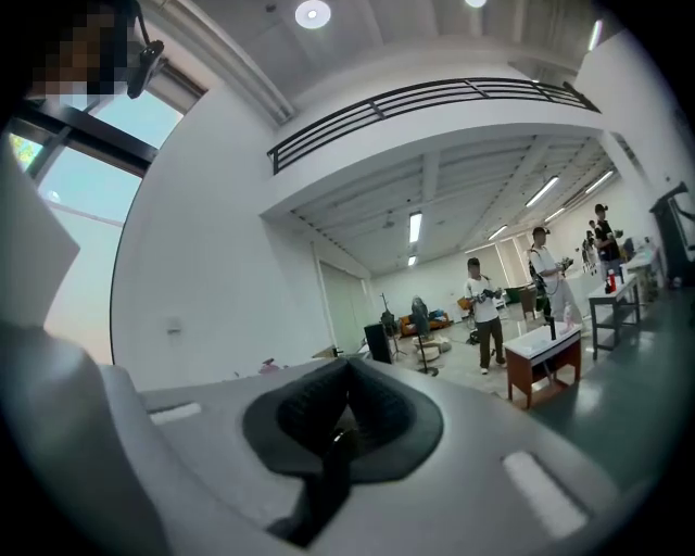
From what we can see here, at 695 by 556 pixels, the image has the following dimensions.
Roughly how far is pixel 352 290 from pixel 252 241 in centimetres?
332.9

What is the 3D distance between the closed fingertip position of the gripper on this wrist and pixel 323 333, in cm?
226.2

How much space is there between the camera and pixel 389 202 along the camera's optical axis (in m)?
2.359

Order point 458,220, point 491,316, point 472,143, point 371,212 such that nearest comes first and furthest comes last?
point 472,143 < point 491,316 < point 371,212 < point 458,220

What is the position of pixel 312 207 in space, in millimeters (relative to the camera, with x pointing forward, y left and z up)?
(2132, 496, 944)

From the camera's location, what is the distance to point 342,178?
1.455 m

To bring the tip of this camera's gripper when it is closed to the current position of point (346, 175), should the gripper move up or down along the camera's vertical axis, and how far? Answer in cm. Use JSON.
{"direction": "up", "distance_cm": 102.0}

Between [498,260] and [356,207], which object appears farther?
[498,260]

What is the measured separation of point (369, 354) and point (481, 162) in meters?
3.139

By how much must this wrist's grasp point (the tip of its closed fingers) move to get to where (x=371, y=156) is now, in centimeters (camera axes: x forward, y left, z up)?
(115.4, -21.2, 111.1)

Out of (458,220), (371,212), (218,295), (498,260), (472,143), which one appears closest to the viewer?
(218,295)

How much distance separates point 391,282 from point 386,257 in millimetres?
922

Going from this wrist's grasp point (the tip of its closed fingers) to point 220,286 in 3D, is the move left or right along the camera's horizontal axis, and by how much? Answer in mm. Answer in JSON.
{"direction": "left", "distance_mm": 933}

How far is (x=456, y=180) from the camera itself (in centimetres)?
204.9

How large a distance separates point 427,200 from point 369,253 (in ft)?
7.356

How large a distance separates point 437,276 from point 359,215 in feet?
12.117

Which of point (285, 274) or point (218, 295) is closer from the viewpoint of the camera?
point (218, 295)

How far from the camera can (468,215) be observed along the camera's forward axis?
3.222 meters

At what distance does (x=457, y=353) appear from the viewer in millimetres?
2847

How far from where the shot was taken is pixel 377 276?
18.366ft

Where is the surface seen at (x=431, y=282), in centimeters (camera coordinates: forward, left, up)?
(498.8, -266.9, -18.7)

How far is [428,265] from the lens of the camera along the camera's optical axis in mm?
5028

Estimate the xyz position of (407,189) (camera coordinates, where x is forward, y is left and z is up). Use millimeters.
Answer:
(2124, -843, 1250)

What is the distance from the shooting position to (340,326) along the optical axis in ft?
10.388

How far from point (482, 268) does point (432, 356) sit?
4.003 meters

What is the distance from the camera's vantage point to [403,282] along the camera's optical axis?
523.2cm

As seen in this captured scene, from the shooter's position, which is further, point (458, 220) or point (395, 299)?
point (395, 299)
